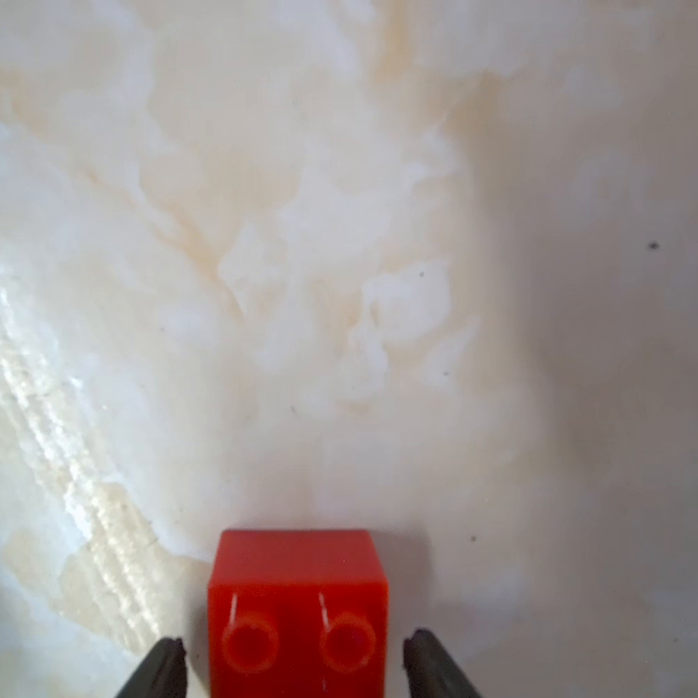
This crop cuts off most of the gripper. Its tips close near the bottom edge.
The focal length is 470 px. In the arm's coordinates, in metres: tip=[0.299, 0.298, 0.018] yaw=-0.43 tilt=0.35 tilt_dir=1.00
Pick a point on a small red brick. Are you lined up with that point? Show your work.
Small red brick: pixel (299, 589)
Going straight down, the gripper lands at: (300, 667)
Offset right in the image ~ -0.001 m
Offset up in the image ~ 0.022 m
Image right, in the arm's axes = (cos(yaw), sin(yaw)) = (cos(-0.43), sin(-0.43)) = (0.909, -0.417)
Image up, in the arm's axes = (-sin(yaw), cos(yaw)) = (0.417, 0.909)
Move = offset right * image right + offset up * image up = -0.001 * (0.909, -0.417) + 0.022 * (0.417, 0.909) = (0.008, 0.020) m
New position = tip + move = (0.299, 0.298) + (0.008, 0.020) = (0.307, 0.318) m
Distance to move = sqrt(0.008**2 + 0.020**2) = 0.022 m
Lined up (within 0.02 m)? 0.022 >= 0.02, so no
